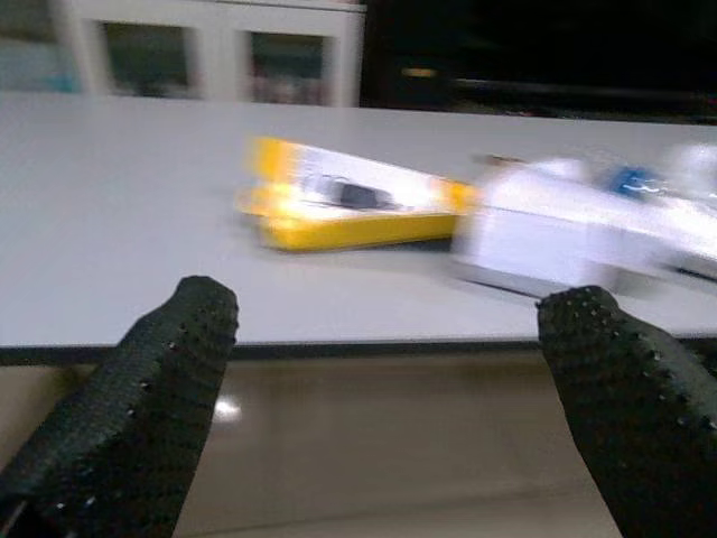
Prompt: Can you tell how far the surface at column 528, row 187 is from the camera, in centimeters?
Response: 32.8 cm

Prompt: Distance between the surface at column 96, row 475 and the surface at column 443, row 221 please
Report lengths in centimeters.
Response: 35.3 cm

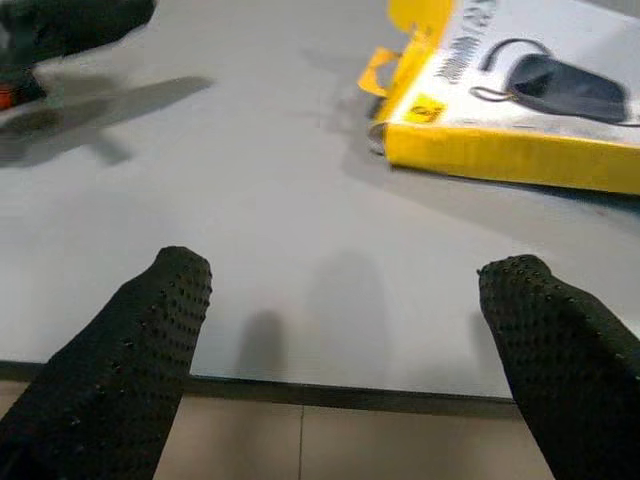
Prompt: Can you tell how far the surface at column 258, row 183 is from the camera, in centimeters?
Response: 17.4 cm

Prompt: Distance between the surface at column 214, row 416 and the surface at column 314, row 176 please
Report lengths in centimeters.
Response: 10.3 cm

